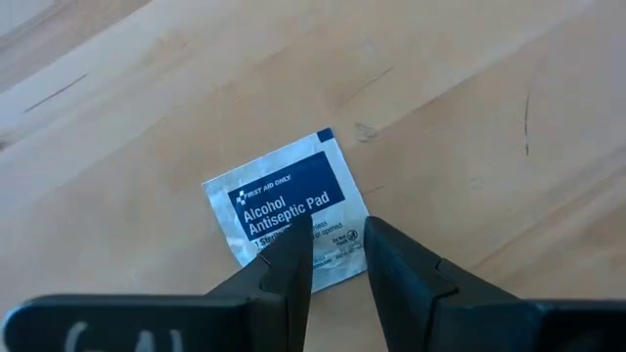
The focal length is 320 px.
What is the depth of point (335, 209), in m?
0.12
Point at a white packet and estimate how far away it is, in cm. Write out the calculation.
Position in the image: (296, 182)
Edges: (231, 250), (359, 193)
Size in pixels = sqrt((359 - 231)^2 + (250 - 193)^2) = 140 px
Actual size: about 5.5 cm
Distance = focal length * actual size / size in pixels = 320 * 5.5 / 140 = 12.6 cm
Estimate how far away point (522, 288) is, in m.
0.12
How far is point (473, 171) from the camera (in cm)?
12.3
